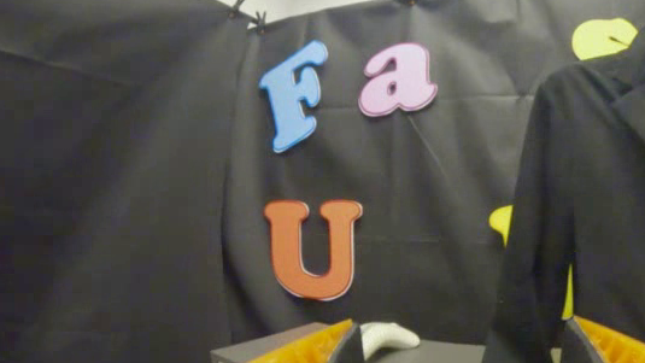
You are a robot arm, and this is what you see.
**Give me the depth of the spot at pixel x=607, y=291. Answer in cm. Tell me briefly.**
Maybe 27.8 cm.

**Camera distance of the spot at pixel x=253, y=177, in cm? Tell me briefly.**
Roughly 113.3 cm.

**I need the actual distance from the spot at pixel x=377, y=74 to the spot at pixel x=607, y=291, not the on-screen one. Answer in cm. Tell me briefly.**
approx 84.2 cm

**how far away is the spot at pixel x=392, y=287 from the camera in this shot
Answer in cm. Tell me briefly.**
Around 89.5 cm.

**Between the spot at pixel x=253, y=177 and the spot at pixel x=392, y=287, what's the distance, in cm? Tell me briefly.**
Roughly 52.8 cm.

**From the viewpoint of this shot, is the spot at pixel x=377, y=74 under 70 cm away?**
No.

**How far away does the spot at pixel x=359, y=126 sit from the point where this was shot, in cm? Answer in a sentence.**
I'd estimate 98.9 cm.

